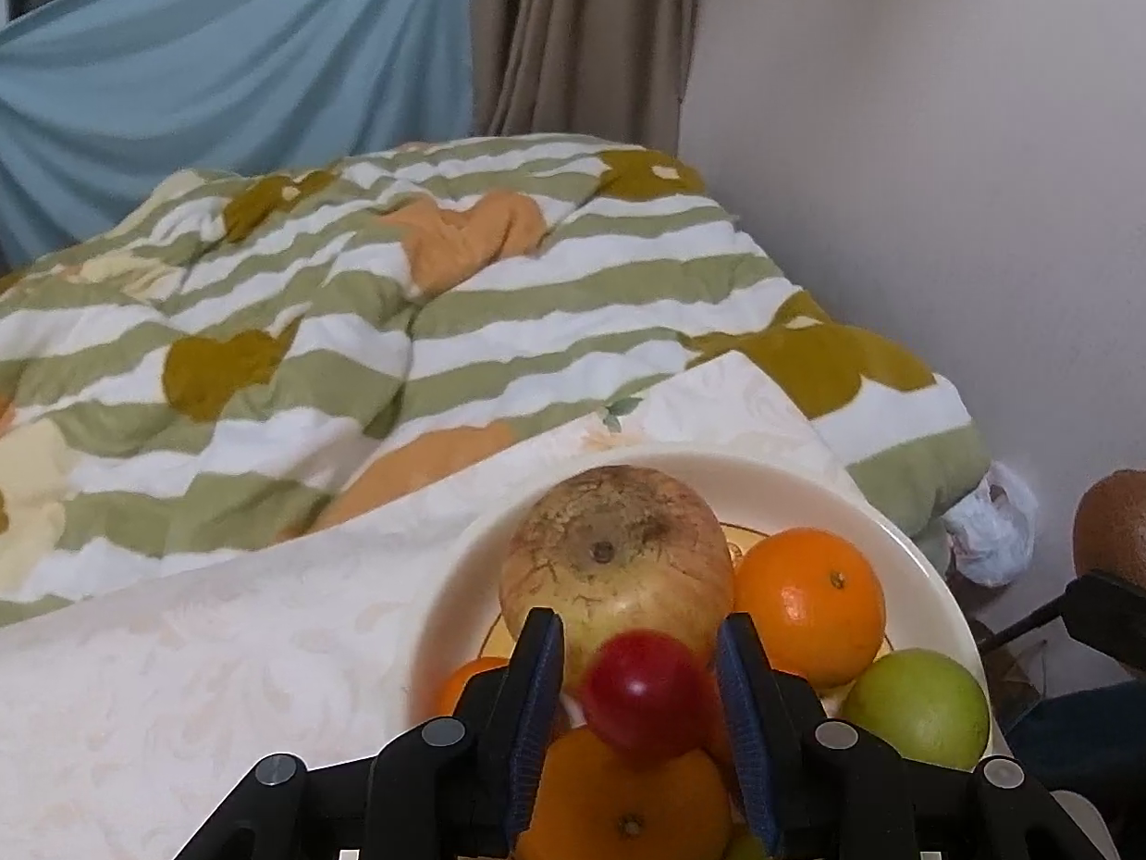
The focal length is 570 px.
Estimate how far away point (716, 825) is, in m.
0.125
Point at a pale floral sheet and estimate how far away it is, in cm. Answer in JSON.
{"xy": [252, 660], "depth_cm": 17.3}
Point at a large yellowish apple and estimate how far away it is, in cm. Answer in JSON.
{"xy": [617, 547], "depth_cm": 15.0}
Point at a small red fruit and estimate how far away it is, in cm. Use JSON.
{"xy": [643, 693], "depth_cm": 10.3}
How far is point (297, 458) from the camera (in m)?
0.387
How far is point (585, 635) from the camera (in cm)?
14.0
